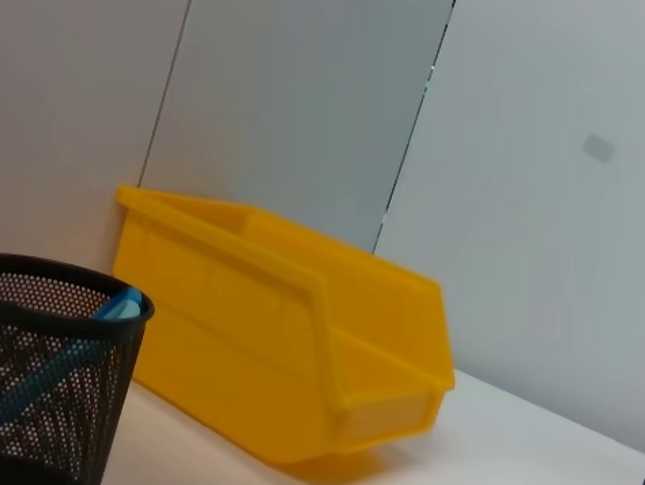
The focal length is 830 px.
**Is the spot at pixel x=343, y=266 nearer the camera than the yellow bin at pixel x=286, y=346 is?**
Nope

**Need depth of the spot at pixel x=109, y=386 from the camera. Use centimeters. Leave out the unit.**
33.8

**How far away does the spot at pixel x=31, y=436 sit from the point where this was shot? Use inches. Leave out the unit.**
12.9

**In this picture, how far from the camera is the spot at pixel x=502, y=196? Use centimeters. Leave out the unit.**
85.7

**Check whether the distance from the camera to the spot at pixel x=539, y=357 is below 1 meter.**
Yep

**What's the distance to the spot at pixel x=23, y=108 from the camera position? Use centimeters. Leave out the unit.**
47.4

